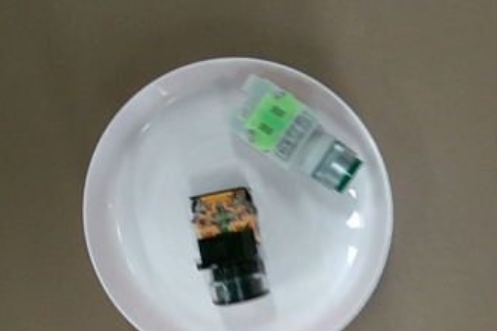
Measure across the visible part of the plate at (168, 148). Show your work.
Physical size ≈ 18.5 cm
Edges: (84, 212), (392, 212)
Apparent size = 392 − 84 = 308 px
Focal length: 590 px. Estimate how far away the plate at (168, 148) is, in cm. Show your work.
Distance = focal length × physical size / apparent size = 590 × 18.5 / 308 = 35.4 cm
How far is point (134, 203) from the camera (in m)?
0.365
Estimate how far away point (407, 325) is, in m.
0.372
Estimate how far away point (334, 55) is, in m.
0.357
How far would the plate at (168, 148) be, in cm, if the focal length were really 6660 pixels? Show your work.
Distance = focal length × physical size / apparent size = 6660 × 18.5 / 308 = 400.0 cm
